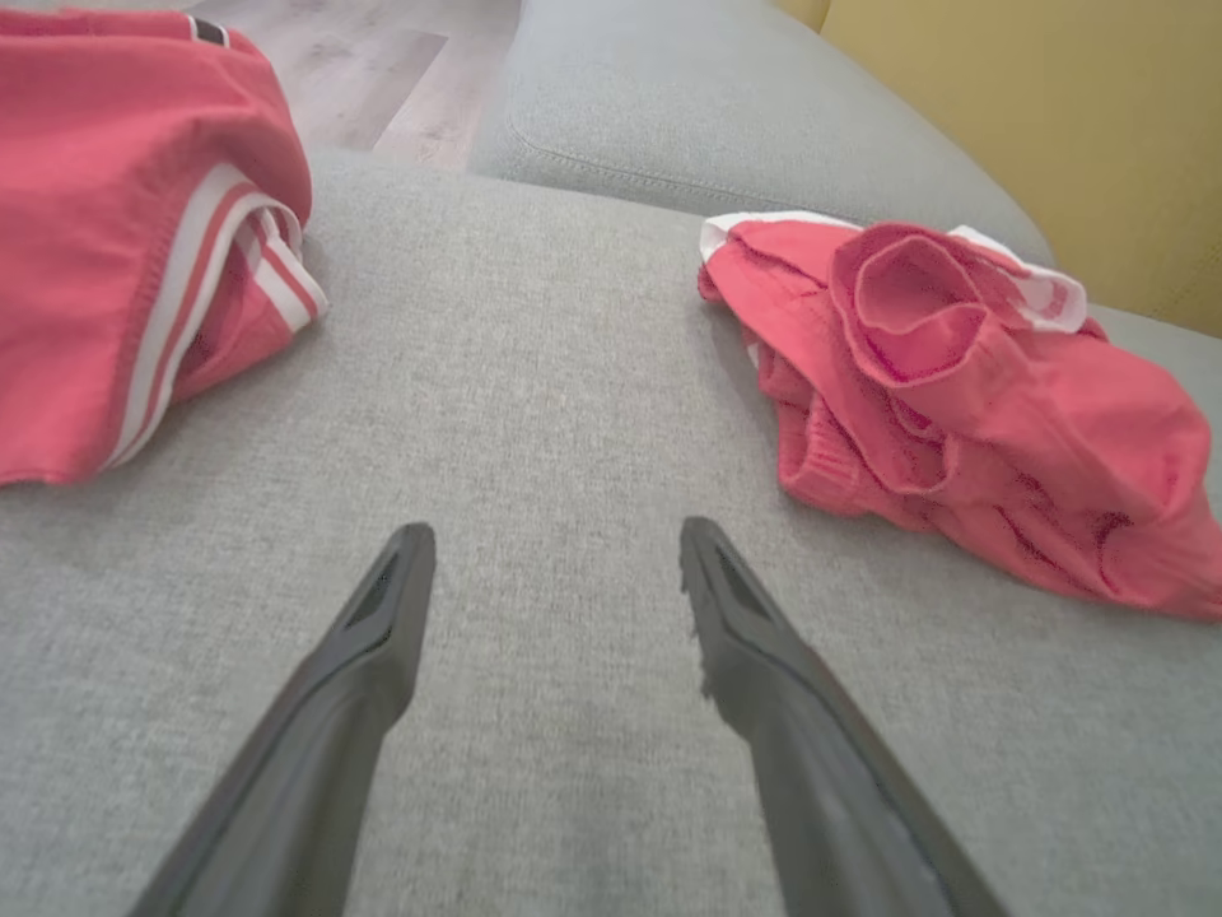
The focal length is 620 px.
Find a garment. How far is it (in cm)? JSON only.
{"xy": [976, 422], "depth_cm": 15.3}
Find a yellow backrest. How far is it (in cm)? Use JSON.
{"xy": [1162, 119], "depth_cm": 52.7}
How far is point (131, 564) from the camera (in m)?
0.14
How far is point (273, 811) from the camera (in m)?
0.06
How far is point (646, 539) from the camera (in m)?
0.17
